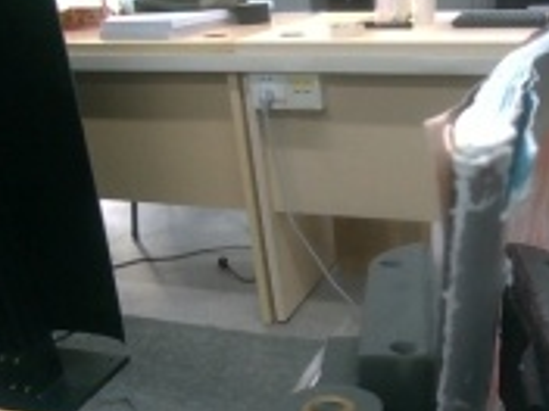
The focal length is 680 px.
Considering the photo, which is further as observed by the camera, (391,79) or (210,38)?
(210,38)

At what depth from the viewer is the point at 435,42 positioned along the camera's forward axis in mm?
1404

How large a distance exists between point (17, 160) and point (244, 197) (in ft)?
1.70

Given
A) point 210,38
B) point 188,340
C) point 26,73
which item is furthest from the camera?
point 188,340

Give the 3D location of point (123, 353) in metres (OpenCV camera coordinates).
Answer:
(-0.366, 0.372, 1.764)

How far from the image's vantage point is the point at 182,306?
2.02 meters

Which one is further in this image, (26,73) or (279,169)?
(279,169)

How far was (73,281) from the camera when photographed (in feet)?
5.11

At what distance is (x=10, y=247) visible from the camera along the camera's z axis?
5.091 ft

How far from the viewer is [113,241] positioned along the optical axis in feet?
8.37

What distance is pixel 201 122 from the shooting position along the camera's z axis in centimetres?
171.4

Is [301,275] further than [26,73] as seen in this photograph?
Yes

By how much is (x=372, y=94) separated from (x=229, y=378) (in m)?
0.74

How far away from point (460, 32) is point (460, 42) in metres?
0.12

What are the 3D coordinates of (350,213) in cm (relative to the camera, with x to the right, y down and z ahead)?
(18.9, 1.9, 164.1)

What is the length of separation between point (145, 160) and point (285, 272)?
1.501 ft

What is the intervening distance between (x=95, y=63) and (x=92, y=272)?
1.758 ft

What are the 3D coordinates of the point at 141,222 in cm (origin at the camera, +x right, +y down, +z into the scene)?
(-47.8, 7.0, 267.9)

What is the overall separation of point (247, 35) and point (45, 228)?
2.053 ft

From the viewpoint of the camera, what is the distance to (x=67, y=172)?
1439mm

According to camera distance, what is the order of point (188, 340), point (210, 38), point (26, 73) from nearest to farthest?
point (26, 73) < point (210, 38) < point (188, 340)

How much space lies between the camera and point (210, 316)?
1938 mm

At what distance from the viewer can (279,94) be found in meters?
1.58
